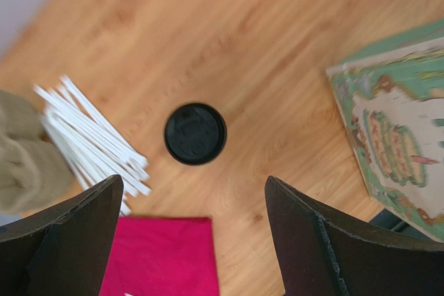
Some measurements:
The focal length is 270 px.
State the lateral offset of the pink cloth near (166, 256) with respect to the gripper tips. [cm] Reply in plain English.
The lateral move that lines the hand up with the pink cloth near (166, 256) is 4.9 cm left.
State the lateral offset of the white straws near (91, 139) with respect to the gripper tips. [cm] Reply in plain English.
The lateral move that lines the hand up with the white straws near (91, 139) is 19.5 cm left.
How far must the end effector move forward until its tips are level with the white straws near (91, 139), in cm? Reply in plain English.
For the fingertips to be even with the white straws near (91, 139), the arm must advance 25.2 cm.
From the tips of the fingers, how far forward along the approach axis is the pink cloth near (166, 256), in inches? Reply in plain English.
The gripper's remaining advance to be level with the pink cloth near (166, 256) is 2.8 in.
